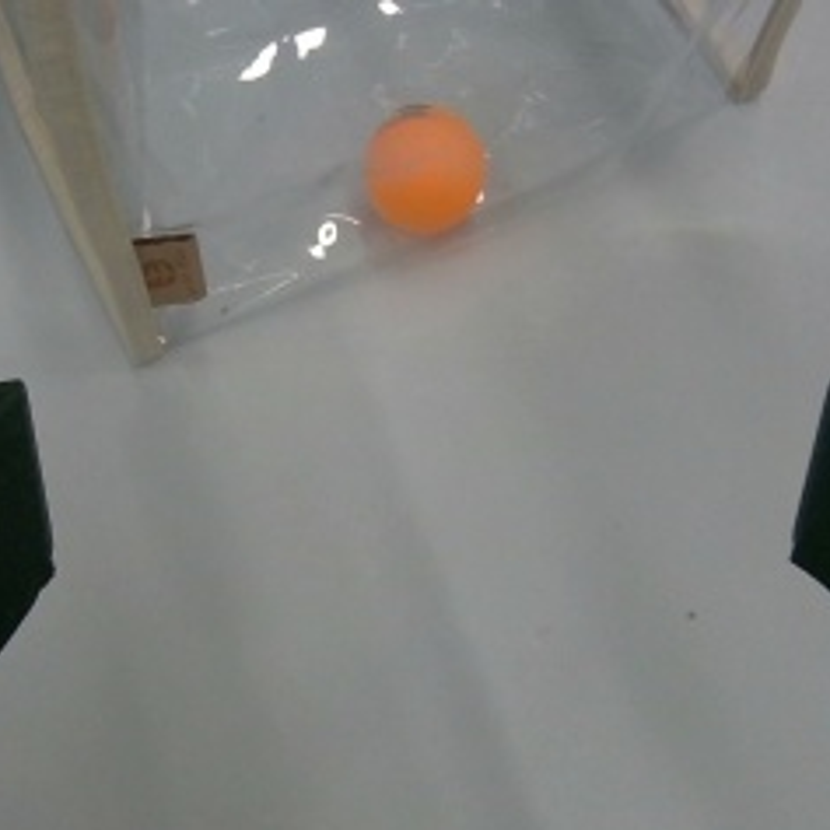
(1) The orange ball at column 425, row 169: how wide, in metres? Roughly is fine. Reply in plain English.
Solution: The orange ball at column 425, row 169 measures 0.04 metres across.
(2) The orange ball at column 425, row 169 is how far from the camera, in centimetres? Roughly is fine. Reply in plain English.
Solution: In camera coordinates, the orange ball at column 425, row 169 has a depth of 26 centimetres.
